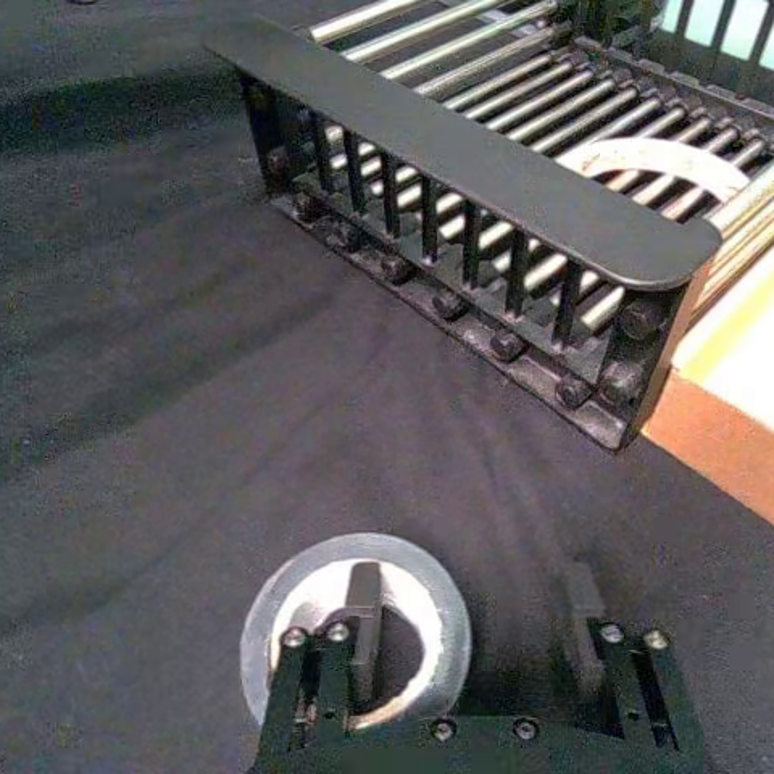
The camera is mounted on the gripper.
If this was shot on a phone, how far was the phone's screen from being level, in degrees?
40
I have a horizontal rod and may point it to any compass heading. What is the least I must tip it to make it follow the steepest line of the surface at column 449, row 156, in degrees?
2
